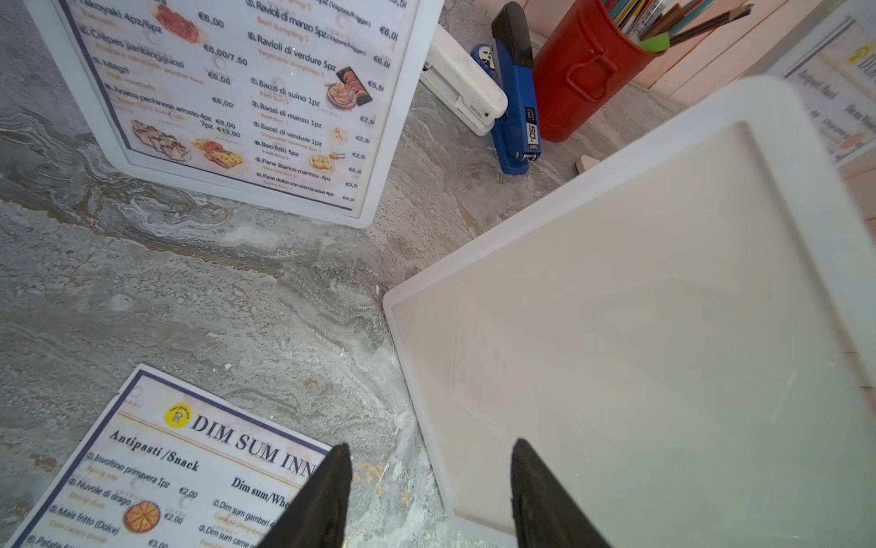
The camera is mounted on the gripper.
**How far left or right should I steer the arm to line up with the SPECIAL MENU sheet at (247,90)? Answer in inches. No need to be exact.**
Left: 4 inches

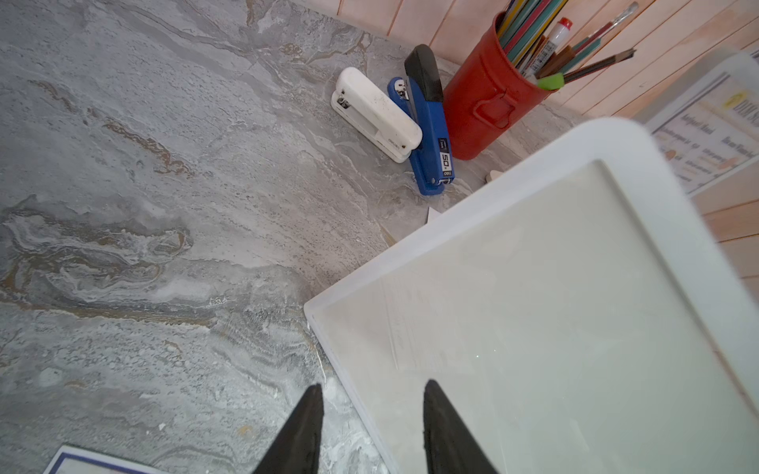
**How far left or right should I steer the arm to line up with the DIM SUM INN menu at (686,137)? Answer in inches. No need to be exact.**
Right: 10 inches

